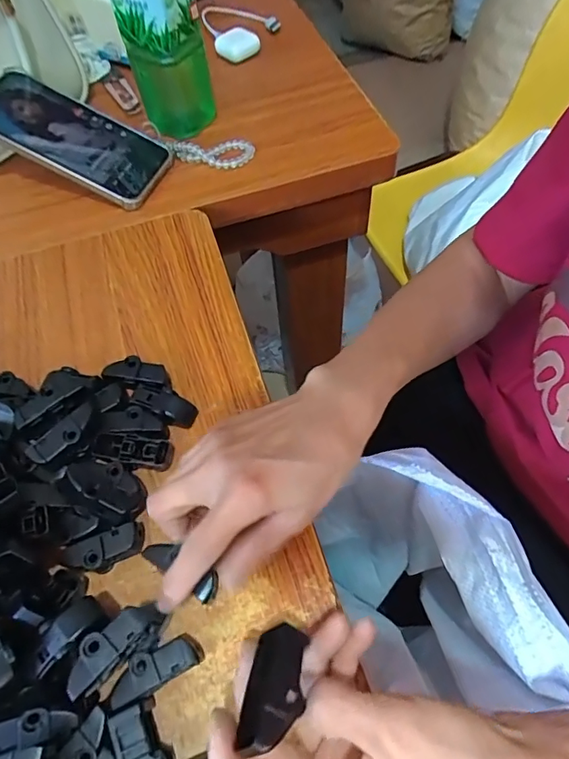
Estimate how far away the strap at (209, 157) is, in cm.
47.3
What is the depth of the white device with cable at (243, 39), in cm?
59.1
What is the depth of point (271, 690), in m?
0.21
